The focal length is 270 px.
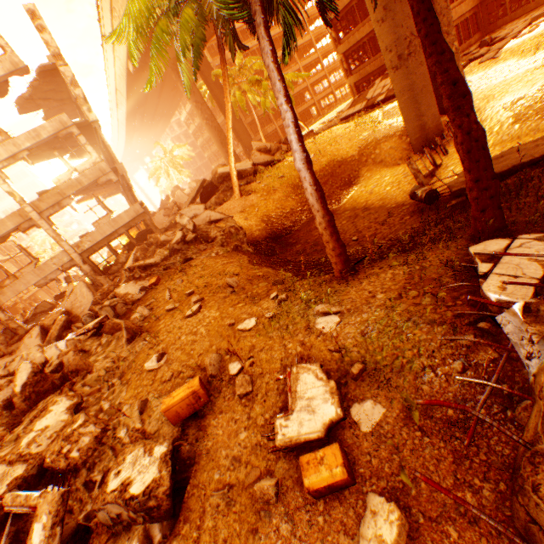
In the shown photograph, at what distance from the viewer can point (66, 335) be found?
47.2 ft

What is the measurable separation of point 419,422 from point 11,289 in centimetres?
2108

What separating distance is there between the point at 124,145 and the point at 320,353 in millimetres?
65411

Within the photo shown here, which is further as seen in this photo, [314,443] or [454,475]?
[314,443]

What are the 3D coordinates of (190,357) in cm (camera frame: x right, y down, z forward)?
(-181, 191, 608)

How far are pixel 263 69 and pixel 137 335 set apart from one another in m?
32.5

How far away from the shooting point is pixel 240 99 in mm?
30750

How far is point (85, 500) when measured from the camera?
15.1ft

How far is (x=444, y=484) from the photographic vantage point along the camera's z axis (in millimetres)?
2686

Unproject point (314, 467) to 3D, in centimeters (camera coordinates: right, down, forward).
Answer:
(47, 220, 306)

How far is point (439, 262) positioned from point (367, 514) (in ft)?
14.1

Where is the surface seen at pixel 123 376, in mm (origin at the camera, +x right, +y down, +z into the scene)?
(-3817, 2680, 7000)

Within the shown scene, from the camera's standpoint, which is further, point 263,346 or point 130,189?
point 130,189

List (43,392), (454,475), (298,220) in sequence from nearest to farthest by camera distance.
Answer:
1. (454,475)
2. (43,392)
3. (298,220)

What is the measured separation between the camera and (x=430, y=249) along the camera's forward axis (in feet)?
19.6

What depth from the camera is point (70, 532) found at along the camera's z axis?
12.8ft

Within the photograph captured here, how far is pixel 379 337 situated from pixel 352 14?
123ft

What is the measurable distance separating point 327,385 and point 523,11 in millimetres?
33700

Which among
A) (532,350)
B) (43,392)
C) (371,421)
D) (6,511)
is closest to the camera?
(532,350)

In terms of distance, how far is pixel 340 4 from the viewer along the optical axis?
25.6 m

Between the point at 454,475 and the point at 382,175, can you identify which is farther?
the point at 382,175

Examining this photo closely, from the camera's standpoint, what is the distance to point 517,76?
13.3m

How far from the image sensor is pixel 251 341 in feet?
18.3
